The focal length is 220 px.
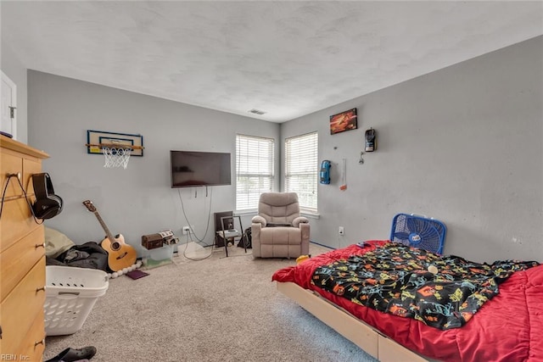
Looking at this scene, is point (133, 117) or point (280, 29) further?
point (133, 117)

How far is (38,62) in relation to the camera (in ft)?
8.04

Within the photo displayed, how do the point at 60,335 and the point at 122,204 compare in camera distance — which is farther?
the point at 122,204

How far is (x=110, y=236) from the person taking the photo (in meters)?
2.94

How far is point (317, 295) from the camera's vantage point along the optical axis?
1893 mm

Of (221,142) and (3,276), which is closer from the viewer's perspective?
(3,276)

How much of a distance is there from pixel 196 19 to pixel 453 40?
7.52ft

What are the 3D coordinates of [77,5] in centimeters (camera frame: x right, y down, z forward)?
(-142, -128, 164)

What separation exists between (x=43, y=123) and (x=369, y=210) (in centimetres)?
445

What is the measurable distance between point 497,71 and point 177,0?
299cm

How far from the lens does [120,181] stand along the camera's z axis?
324cm

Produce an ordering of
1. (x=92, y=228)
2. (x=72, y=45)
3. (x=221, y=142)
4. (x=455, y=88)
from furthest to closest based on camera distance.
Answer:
1. (x=221, y=142)
2. (x=92, y=228)
3. (x=455, y=88)
4. (x=72, y=45)

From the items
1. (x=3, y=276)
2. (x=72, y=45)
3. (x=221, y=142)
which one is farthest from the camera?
(x=221, y=142)

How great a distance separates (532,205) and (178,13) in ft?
11.4

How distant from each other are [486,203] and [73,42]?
14.3 ft

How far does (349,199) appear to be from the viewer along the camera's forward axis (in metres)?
3.65

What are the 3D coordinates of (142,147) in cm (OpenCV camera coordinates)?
(-194, -51, 336)

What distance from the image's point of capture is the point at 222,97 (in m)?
3.46

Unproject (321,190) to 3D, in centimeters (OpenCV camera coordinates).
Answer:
(93, 17, 413)

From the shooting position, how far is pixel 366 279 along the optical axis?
173 cm

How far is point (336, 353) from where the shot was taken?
5.23 feet

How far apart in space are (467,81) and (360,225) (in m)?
2.20

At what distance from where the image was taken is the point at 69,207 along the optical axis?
2.88m
